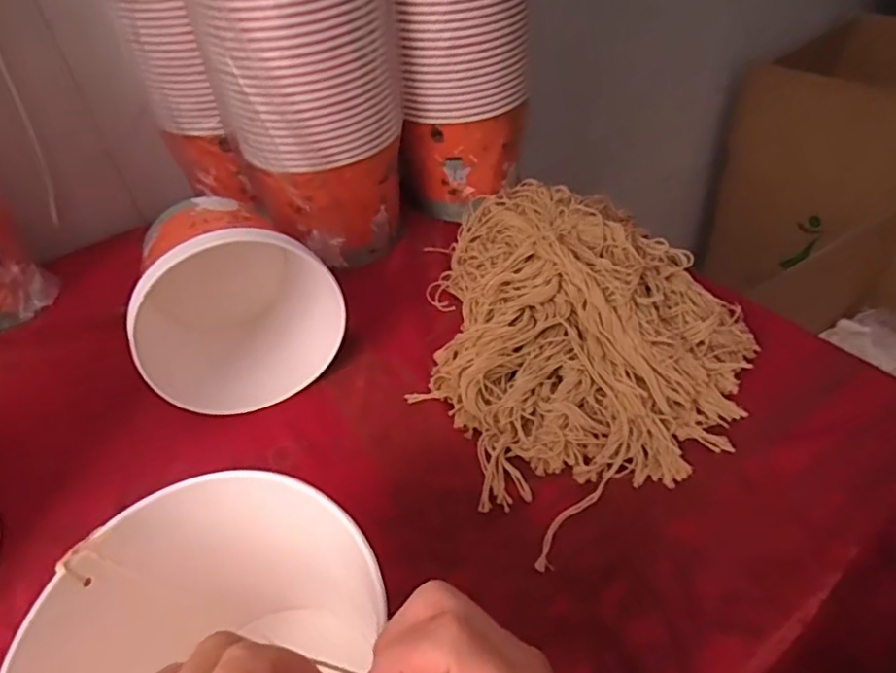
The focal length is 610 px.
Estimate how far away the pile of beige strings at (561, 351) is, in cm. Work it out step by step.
Opposite edges: (484, 199), (673, 486)
Physical size ≈ 30.4 cm
Size in the image = √((673 − 484)² + (486 − 199)²) = 344 px
Distance from the camera = focal length × physical size / size in the image = 610 × 30.4 / 344 = 53.9 cm
